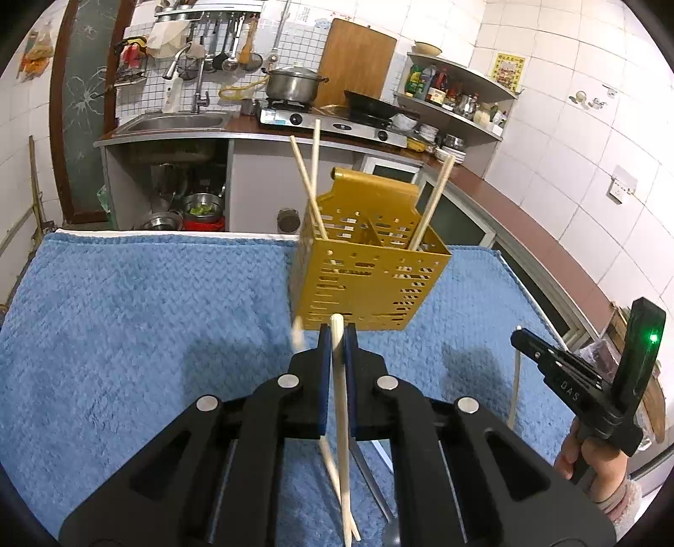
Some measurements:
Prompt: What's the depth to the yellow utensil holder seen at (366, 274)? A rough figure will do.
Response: Its depth is about 25 centimeters.

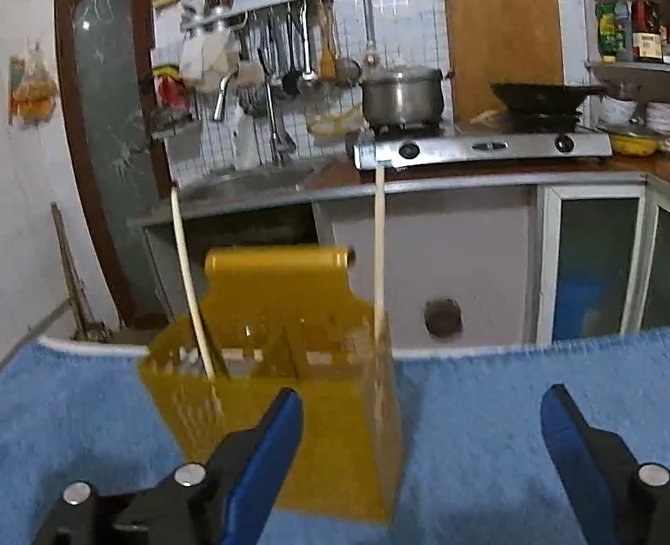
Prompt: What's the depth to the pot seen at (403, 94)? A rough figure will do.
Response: Its depth is about 111 centimeters.

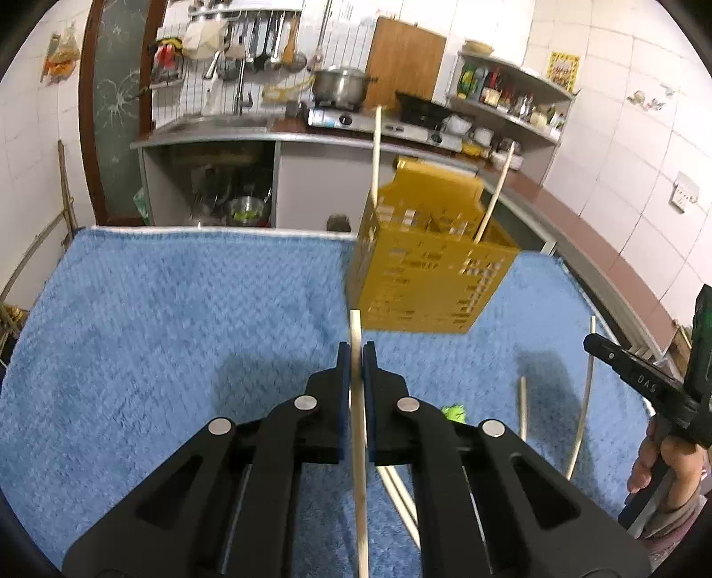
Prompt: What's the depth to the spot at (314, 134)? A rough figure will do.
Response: Its depth is about 91 centimeters.

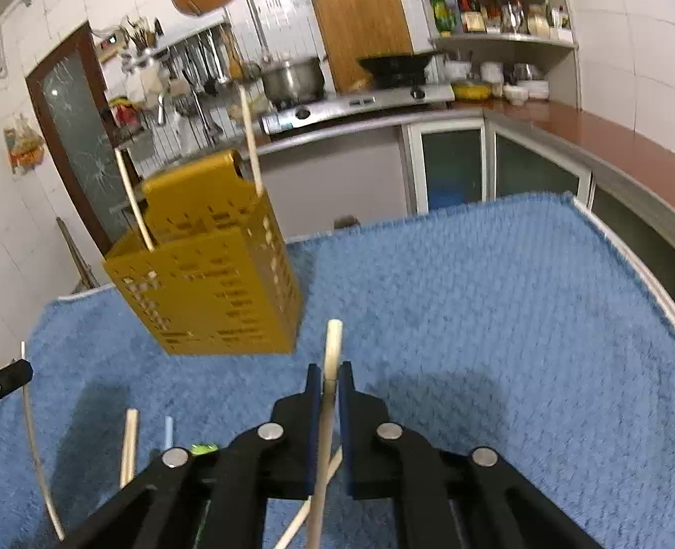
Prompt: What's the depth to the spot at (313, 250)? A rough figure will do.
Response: Its depth is about 40 centimeters.

